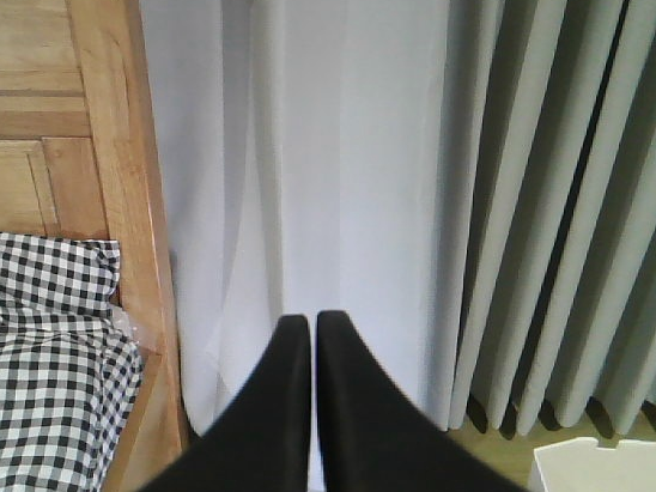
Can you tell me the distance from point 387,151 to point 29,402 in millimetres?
547

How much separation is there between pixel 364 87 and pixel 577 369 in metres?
0.753

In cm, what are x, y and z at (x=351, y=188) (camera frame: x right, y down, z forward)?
(3.5, -8.6, 88.0)

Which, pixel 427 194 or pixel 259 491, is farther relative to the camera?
pixel 427 194

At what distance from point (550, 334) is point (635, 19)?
570 mm

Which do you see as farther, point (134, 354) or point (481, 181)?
point (481, 181)

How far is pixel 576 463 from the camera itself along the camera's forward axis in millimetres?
706

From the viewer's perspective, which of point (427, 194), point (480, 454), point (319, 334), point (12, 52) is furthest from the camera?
point (480, 454)

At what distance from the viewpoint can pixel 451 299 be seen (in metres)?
1.094

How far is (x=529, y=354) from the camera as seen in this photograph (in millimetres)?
1214

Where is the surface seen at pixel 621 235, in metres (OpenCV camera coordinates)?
(0.509, -0.020, 1.058)

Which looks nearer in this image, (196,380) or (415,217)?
(415,217)

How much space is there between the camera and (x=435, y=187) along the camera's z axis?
0.874m

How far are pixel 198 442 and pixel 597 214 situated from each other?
1057 millimetres

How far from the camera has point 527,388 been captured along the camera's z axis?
122.0 centimetres

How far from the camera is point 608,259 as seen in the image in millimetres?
1098

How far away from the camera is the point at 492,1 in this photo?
82.3 cm

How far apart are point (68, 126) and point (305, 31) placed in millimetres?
322

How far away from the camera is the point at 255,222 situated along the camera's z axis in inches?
35.22

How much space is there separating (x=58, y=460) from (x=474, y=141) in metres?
0.703

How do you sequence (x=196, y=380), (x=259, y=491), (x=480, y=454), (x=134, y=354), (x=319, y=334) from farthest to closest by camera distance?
(x=480, y=454)
(x=196, y=380)
(x=134, y=354)
(x=319, y=334)
(x=259, y=491)

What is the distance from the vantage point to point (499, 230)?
102.7 centimetres

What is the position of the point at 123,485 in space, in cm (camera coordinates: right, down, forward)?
(-24.1, 28.1, 72.0)
